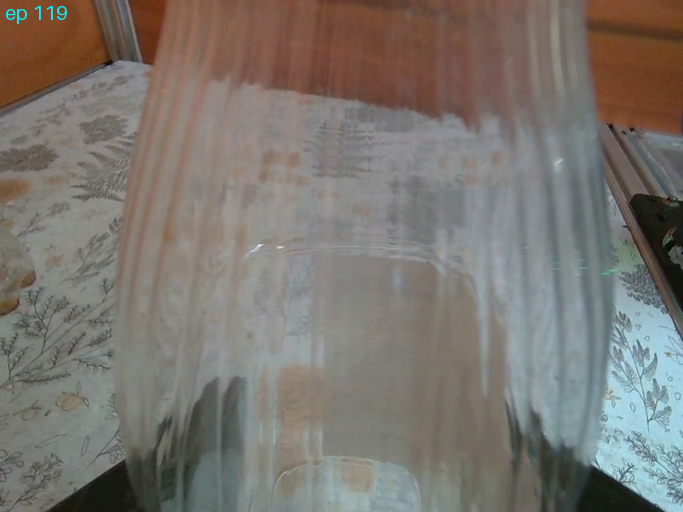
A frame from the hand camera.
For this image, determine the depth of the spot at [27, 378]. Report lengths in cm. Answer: 24.4 centimeters
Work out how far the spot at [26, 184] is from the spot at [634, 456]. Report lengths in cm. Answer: 52.3 centimeters
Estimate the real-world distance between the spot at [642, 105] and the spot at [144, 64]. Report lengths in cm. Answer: 73.8 centimeters
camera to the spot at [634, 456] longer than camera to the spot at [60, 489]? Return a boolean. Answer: true
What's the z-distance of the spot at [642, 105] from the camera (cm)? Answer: 58.0 centimeters
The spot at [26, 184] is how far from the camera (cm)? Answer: 38.7 centimeters
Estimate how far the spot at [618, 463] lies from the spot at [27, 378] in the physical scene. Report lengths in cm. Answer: 34.7 centimeters
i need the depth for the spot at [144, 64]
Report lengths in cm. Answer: 64.0 centimeters
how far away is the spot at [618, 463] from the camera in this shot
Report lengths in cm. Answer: 23.4 centimeters
